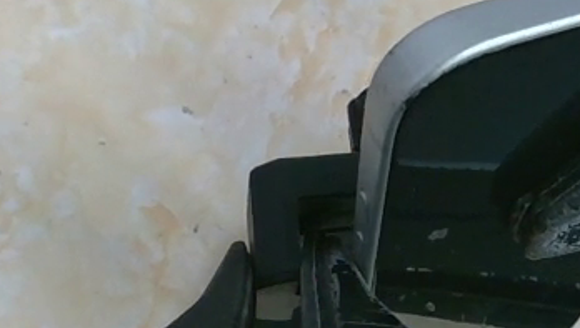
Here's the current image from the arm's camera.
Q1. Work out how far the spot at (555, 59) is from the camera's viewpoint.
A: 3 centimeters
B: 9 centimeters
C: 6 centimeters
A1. B

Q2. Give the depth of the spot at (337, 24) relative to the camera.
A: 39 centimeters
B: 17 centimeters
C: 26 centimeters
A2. A

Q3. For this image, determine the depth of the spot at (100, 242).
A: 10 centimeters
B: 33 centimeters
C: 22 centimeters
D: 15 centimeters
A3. B

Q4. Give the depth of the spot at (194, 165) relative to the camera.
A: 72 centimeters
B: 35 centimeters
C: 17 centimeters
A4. B

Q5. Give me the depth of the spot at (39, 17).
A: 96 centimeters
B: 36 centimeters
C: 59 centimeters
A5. B

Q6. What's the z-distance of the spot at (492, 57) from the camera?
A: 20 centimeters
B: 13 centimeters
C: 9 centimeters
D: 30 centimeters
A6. C

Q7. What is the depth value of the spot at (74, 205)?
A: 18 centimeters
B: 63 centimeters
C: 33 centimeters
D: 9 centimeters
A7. C

